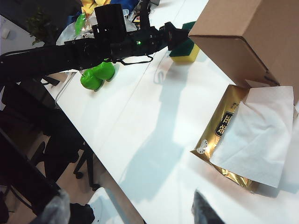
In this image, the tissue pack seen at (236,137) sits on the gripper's right.
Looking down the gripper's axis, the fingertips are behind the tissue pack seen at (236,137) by 0.178 m.
